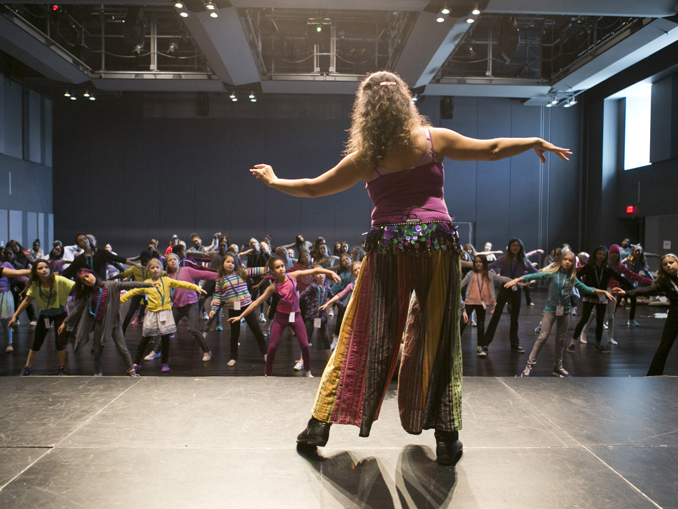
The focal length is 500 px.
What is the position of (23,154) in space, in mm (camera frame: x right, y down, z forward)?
(-9562, -3016, 15040)

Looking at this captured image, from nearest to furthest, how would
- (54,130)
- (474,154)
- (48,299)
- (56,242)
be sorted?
(474,154) → (48,299) → (56,242) → (54,130)

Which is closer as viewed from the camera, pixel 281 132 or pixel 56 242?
pixel 56 242

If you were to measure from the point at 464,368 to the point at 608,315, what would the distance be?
3.18m

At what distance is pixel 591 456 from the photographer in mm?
2046

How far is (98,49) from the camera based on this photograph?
1327 cm

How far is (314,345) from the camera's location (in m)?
7.59

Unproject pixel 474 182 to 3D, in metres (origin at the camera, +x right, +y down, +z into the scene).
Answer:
(4.72, -2.50, 17.51)

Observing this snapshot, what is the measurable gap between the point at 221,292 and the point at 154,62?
28.5ft

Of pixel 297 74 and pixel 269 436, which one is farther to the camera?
pixel 297 74

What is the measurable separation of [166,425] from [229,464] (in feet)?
1.76

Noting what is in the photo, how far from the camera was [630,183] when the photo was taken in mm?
15596

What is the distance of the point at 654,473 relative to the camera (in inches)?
74.9

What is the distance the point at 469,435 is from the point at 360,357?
660 millimetres

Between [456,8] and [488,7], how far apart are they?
27.0 inches

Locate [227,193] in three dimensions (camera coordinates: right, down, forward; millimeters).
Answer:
(-3817, -2103, 17095)

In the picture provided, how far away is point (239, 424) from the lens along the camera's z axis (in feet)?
7.66

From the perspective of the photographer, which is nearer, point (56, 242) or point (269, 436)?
point (269, 436)

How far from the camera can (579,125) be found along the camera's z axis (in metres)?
17.5

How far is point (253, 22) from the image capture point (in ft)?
37.7

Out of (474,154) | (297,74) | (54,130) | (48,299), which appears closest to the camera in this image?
(474,154)

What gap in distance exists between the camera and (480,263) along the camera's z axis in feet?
23.6

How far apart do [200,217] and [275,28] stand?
7037mm
